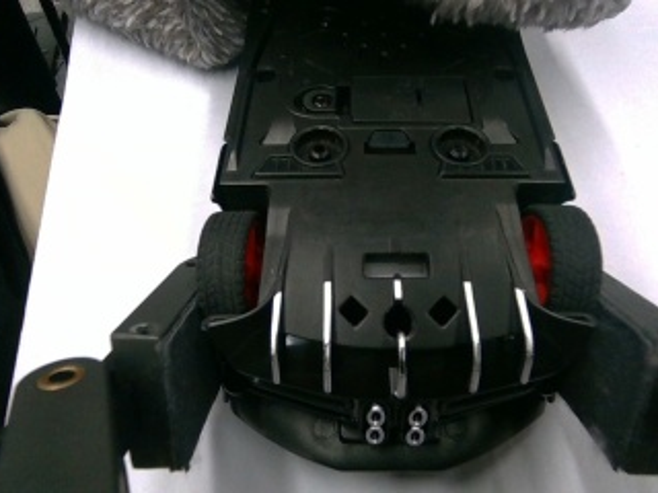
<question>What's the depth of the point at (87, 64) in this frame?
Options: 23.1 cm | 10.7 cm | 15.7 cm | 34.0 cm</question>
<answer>15.7 cm</answer>
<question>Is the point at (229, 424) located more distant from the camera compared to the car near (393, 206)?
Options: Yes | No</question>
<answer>Yes</answer>
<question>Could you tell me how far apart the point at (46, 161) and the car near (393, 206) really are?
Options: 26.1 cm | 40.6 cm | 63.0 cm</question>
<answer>26.1 cm</answer>
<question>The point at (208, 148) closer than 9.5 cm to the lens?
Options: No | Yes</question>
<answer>No</answer>
